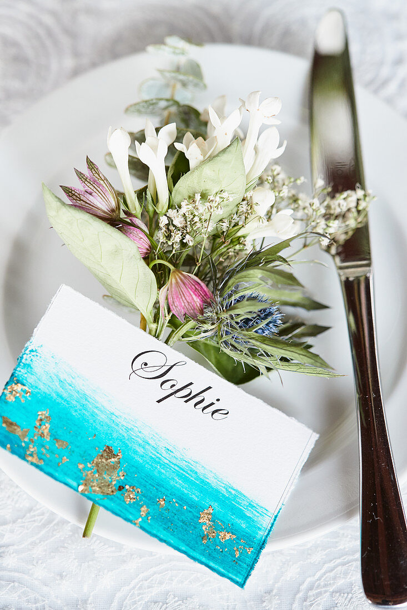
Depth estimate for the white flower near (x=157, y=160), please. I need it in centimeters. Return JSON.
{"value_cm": 19.3}
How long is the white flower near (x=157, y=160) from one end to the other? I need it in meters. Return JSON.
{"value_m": 0.031}
